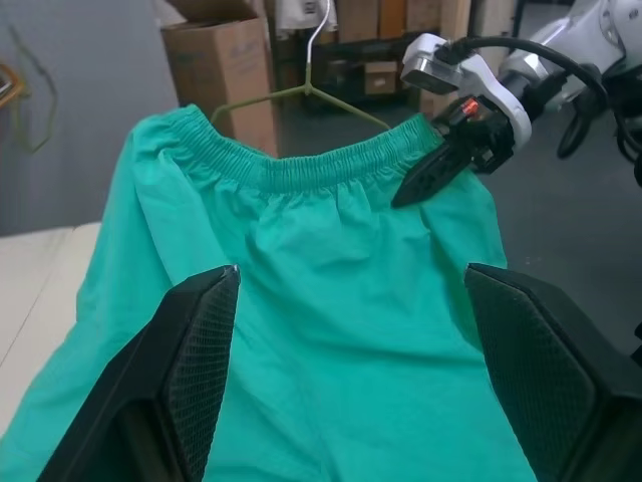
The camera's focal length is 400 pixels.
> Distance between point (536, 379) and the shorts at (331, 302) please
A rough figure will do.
Point (536, 379) and the shorts at (331, 302) sit about 0.23m from each other.
